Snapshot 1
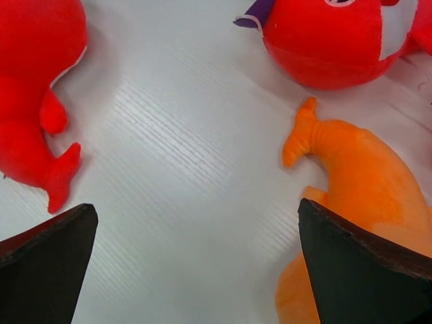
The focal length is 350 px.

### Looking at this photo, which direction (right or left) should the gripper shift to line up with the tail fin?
left

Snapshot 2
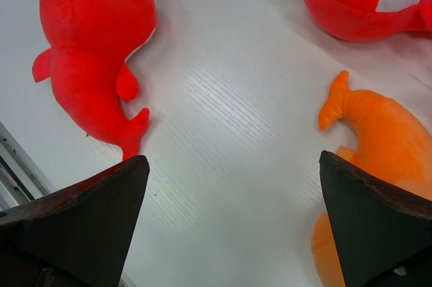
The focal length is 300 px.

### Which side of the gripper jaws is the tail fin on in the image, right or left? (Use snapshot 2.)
right

